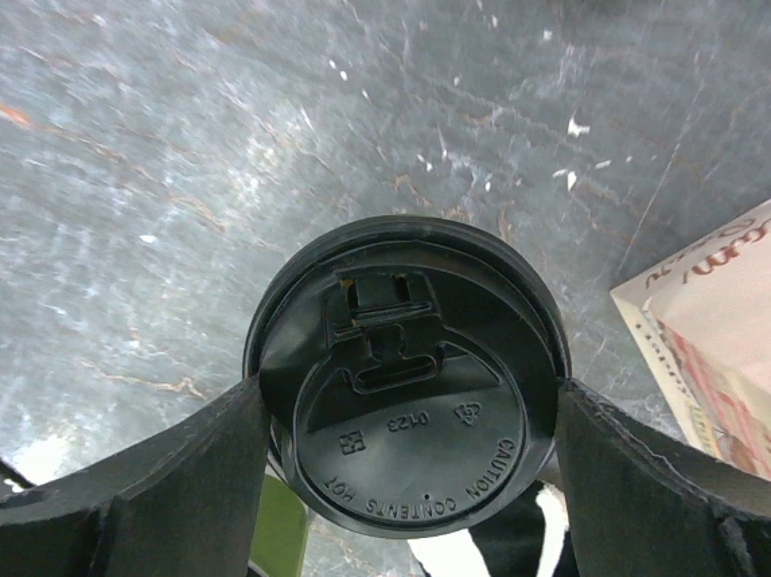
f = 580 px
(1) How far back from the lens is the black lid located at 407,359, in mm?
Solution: That's 138 mm.
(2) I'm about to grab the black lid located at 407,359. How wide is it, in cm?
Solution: I'd estimate 7.4 cm.
